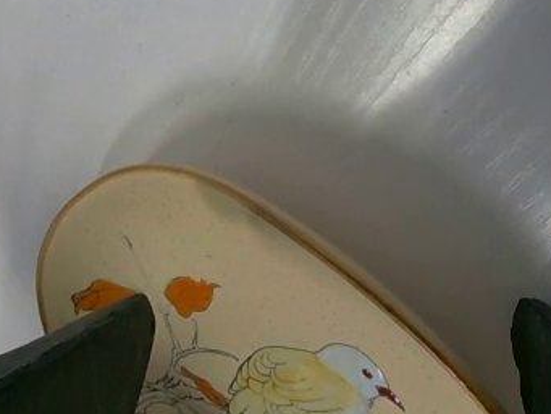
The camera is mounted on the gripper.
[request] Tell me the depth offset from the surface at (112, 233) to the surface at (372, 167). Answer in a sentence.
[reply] My estimate is -29 millimetres.
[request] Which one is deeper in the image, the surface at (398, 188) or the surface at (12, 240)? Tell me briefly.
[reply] Probably the surface at (12, 240).
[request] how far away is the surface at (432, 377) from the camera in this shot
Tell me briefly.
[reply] Looks like 150 millimetres.
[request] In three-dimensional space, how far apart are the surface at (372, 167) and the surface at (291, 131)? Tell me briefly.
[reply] Estimated: 24 millimetres.
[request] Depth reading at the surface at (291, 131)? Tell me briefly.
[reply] Around 161 millimetres.
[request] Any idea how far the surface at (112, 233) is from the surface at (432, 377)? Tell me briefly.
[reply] Around 93 millimetres.
